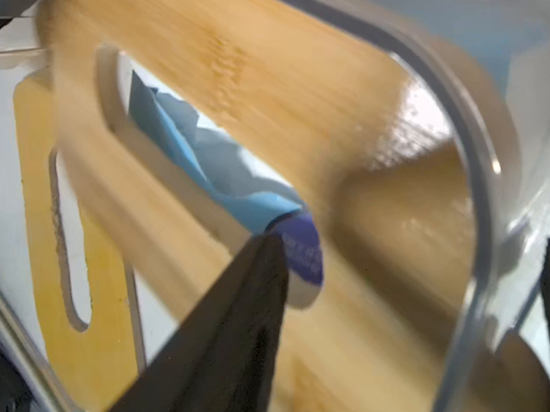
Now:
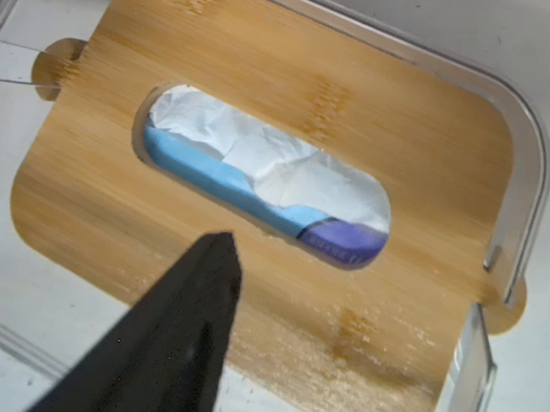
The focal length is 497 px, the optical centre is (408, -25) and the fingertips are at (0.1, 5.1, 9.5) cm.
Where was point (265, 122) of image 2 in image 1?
[178, 94]
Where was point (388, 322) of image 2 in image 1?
[345, 394]
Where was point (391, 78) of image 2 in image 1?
[281, 28]
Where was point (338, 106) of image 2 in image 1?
[235, 74]
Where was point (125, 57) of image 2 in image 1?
[70, 13]
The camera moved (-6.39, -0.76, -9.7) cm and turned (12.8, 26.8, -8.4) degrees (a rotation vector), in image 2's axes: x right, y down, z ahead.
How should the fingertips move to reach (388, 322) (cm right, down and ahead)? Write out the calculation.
Same point in image 1: (345, 394)
Lens distortion: small
With the camera's turn undone = (345, 394) rotated by (-12.8, -26.8, 8.4) degrees = (-123, 768)
Shift in x = -123 − 388 = -511 px
Pixels from centre = -123 − 408 = -531 px
Depth = (focal length × move right − pixels from centre × move ahead) ÷ shift = (497 × (-6.39) − (-531) × (-9.7)) ÷ (-511) = (-3175.83 − 5150.7) ÷ (-511) = -8326.53 ÷ (-511) = 16.3 cm
Right of the camera ≈ -0.7 cm
Down from the camera ≈ 10.6 cm
From the fingertips = (right, down, depth) − fingertips = (-0.7, 10.6, 16.3) − (0.1, 5.1, 9.5) = (-0.8, 5.5, 6.8) cm
If I closed now, would that point be between the fingertips? no
